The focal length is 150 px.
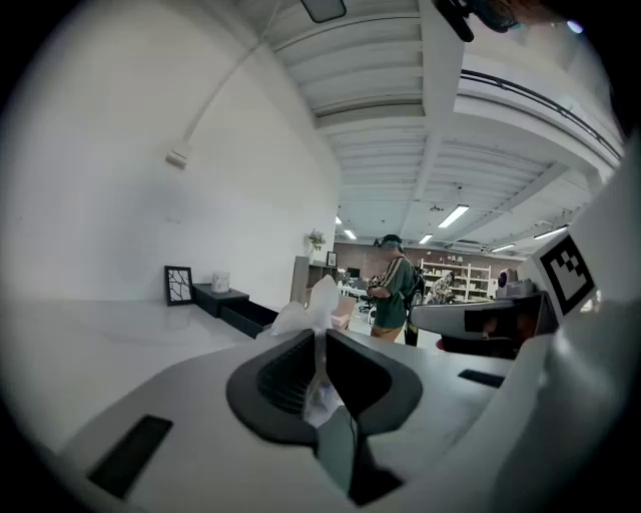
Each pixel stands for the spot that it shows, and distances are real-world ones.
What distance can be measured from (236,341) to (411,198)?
3220 millimetres

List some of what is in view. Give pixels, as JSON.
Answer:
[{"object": "dark box", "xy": [246, 315]}]

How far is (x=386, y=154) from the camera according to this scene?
174.4cm

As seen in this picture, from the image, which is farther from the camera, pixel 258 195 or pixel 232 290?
pixel 258 195

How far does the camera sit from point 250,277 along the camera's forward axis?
2.755ft

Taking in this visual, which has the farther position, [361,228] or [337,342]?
[361,228]

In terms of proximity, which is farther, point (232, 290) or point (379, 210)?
point (379, 210)

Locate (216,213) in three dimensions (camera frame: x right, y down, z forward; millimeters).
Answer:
(-473, -197, 609)

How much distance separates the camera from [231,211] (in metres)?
0.683

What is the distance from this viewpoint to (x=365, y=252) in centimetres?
456.6

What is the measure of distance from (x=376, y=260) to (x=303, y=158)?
12.698 ft

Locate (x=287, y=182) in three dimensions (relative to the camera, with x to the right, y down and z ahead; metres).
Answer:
(-0.234, -0.551, 1.054)

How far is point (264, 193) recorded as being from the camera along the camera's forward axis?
0.870m

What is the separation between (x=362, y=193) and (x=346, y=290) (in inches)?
83.46

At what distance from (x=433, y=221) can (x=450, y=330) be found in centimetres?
419.7

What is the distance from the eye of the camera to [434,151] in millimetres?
1301

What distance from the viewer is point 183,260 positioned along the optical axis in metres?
0.492

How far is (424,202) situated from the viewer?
2.541 metres
